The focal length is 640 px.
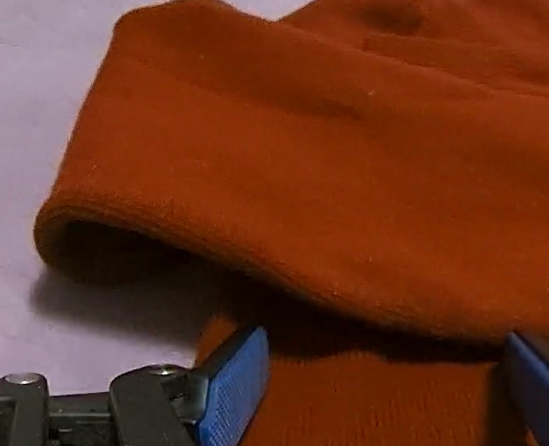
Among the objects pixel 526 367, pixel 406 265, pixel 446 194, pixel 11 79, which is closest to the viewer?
pixel 526 367

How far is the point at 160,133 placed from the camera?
0.18 m

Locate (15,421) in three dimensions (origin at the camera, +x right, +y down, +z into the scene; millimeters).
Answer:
(-39, 29, 87)

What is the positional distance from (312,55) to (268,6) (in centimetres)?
10.7

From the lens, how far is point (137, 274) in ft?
0.62

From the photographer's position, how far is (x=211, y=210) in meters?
0.16

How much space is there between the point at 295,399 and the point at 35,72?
187mm

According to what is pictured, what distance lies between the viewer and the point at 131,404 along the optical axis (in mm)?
94

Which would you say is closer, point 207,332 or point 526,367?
point 526,367

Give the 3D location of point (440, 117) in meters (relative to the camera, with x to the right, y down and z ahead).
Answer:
(0.054, -0.035, 0.204)

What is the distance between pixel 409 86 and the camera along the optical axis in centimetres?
20.8

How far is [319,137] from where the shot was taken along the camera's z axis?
20.0 centimetres

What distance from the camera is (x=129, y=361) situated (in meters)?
0.17

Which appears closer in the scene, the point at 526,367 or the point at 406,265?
the point at 526,367

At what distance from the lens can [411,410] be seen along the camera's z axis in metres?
0.15

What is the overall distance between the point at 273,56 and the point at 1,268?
0.385ft

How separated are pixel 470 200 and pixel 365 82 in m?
0.06

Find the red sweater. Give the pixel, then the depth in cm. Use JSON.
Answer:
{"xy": [466, 152], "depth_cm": 19.8}
